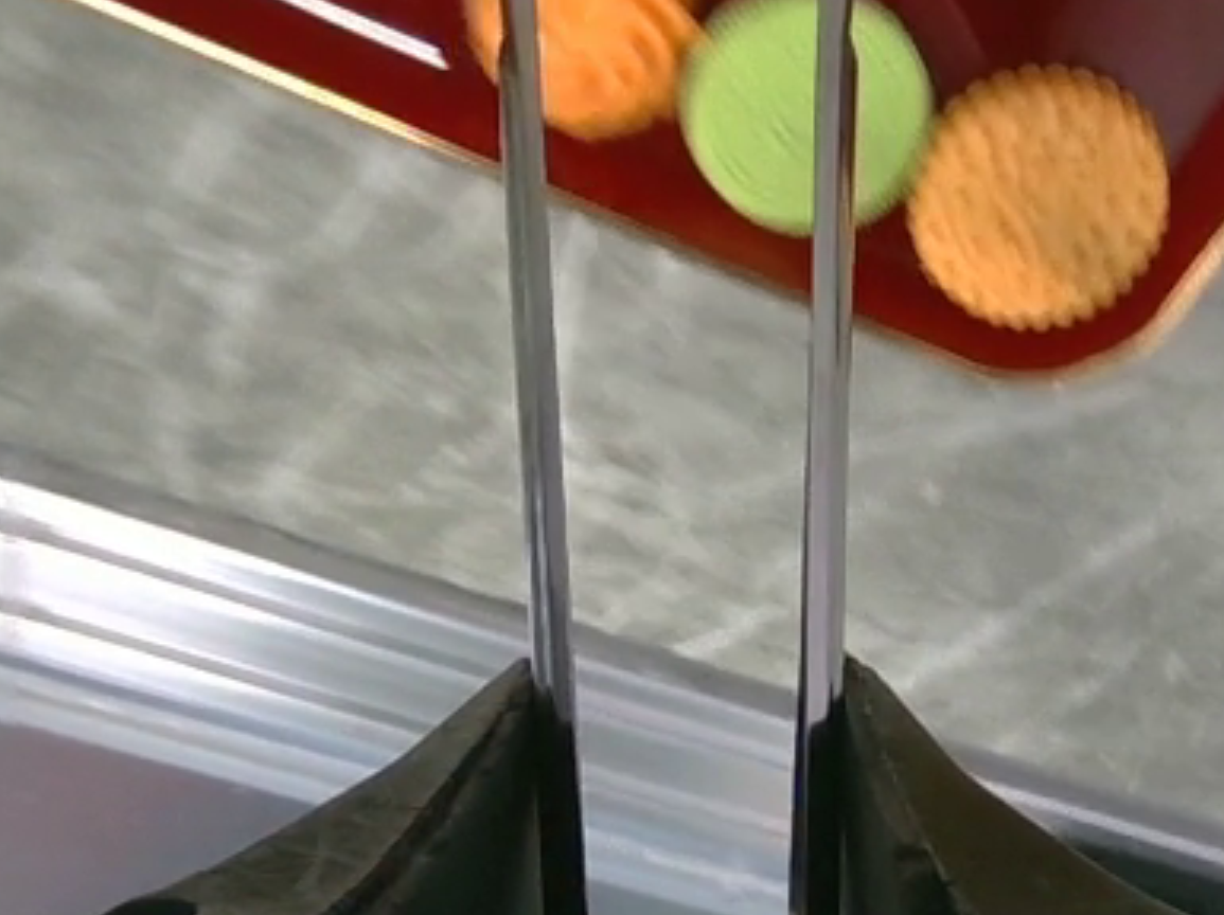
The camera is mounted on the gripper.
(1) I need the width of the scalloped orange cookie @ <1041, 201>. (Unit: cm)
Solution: About 4.7 cm
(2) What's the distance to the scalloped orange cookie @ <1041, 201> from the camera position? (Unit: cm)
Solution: About 23.2 cm
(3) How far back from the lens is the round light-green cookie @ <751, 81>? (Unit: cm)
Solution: About 22.3 cm
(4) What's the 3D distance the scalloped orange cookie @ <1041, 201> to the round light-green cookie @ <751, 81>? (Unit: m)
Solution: About 0.058 m
